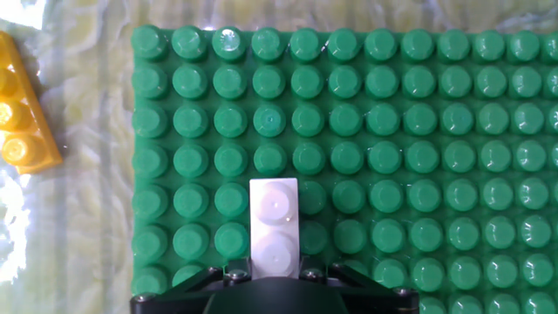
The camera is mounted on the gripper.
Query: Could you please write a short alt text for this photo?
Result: A dark gripper holds a small toy brick over a studded plate, with another brick partly visible at the left edge.
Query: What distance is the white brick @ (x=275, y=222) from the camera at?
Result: 19.7 cm from the camera.
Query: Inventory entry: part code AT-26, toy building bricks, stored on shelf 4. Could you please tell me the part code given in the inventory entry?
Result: The part code in the entry is AT-26.
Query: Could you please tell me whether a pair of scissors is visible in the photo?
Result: No, there are no scissors in view.
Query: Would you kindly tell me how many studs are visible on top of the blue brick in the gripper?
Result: The brick in the gripper is white rather than blue, and two studs are visible on its top.
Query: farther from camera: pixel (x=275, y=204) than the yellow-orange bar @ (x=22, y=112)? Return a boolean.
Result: false
